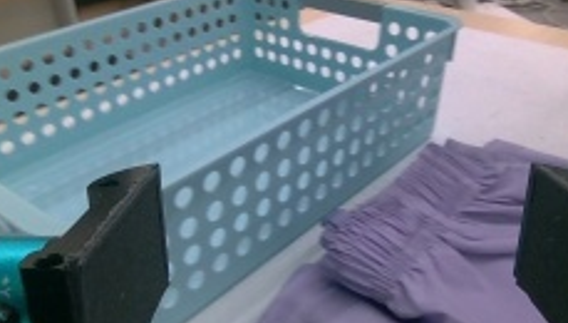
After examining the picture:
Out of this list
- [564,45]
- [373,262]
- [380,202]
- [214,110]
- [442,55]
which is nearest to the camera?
[373,262]

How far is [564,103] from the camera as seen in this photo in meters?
0.441

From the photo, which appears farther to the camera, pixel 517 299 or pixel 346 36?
pixel 346 36

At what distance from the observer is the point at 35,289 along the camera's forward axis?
0.222 feet

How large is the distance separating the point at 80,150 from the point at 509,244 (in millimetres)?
293

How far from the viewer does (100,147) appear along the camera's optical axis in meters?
0.395

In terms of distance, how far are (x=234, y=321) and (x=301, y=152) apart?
88 millimetres

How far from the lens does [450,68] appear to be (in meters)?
0.511

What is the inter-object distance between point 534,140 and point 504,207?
129 mm

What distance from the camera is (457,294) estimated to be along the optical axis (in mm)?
224

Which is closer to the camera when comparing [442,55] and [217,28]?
[442,55]

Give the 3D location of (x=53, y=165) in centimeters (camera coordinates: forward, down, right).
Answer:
(37.6, 0.3, -16.0)

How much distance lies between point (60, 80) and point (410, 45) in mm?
244

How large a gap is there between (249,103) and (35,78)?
0.160 meters

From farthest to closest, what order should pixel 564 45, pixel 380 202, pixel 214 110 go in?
pixel 564 45, pixel 214 110, pixel 380 202

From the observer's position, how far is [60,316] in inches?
2.68

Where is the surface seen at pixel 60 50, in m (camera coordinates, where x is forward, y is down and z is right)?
(0.369, -0.074, -0.150)

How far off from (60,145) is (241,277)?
0.627ft

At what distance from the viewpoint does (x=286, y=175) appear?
0.878 feet

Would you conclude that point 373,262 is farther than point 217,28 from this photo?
No

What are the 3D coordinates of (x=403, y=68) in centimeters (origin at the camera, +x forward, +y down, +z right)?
(31.4, -5.4, 6.9)

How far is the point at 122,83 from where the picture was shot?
1.339 feet

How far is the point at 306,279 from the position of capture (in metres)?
0.252
